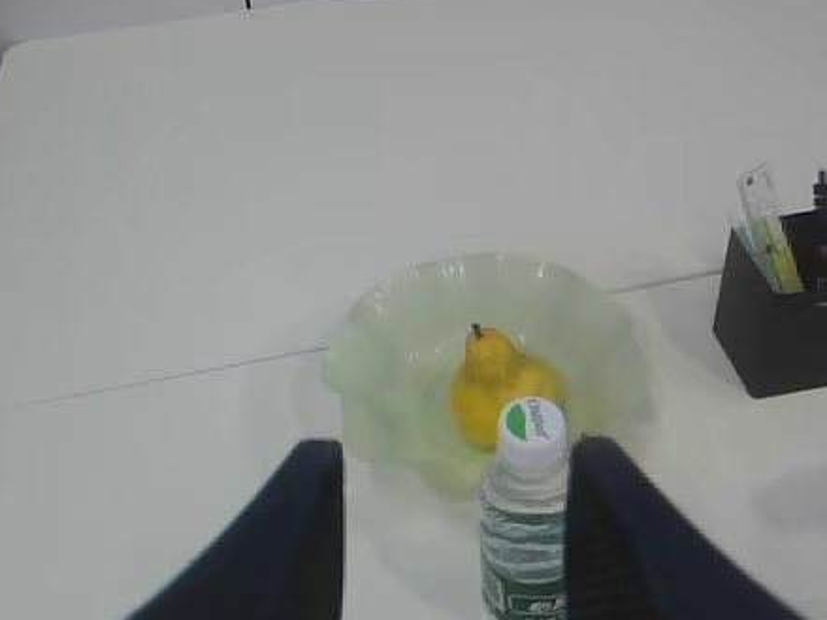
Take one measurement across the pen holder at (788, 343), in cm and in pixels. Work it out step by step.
True size ≈ 12.5 cm
Edges: (780, 392), (815, 215)
Size in the image = √((815 - 780)² + (392 - 215)²) = 180 px
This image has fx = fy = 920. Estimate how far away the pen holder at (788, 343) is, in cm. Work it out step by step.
Depth = focal length × true size / size in the image = 920 × 12.5 / 180 = 63.9 cm
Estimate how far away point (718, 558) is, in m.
0.090
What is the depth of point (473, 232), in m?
0.809
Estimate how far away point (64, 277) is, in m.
0.804
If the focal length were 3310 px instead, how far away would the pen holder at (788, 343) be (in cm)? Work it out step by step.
Depth = focal length × true size / size in the image = 3310 × 12.5 / 180 = 229.9 cm
